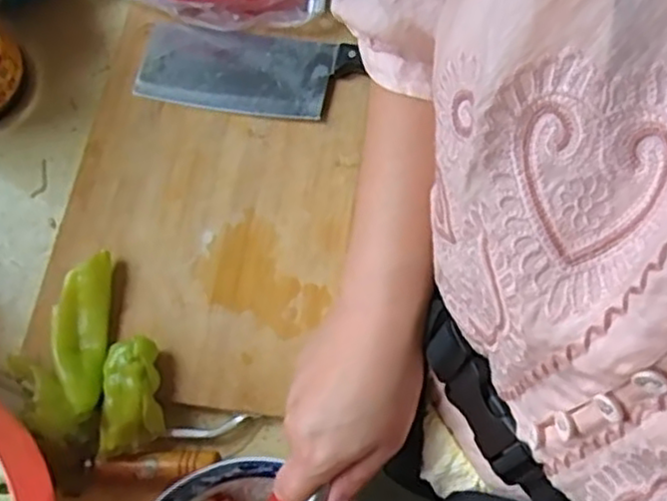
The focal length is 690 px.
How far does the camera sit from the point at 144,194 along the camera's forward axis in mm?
581

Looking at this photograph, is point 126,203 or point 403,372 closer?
point 403,372

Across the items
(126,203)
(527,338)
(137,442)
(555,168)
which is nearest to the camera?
(555,168)

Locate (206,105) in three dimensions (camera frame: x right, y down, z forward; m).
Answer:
(-0.111, -0.128, 0.603)

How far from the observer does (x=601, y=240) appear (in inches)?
8.30

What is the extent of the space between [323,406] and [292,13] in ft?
1.232

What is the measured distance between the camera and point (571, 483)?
27.2cm

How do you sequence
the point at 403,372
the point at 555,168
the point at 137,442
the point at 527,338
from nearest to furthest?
the point at 555,168, the point at 527,338, the point at 403,372, the point at 137,442

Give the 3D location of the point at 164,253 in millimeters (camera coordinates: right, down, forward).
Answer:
(-136, 2, 568)

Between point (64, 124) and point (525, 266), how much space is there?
19.96 inches

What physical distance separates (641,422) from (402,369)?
0.167 m

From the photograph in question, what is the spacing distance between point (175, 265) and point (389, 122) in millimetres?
261

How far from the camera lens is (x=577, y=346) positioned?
22.0 centimetres

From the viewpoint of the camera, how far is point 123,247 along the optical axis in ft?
1.861

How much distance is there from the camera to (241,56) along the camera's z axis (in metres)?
0.618

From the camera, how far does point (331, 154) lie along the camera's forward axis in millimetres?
591

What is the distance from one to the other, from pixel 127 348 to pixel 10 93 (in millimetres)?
255

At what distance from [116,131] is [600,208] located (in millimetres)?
482

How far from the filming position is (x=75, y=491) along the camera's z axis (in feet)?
1.739

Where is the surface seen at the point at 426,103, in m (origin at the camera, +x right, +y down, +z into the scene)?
(0.049, -0.078, 0.360)

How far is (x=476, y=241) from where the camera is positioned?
0.249m

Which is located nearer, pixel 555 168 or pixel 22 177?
pixel 555 168
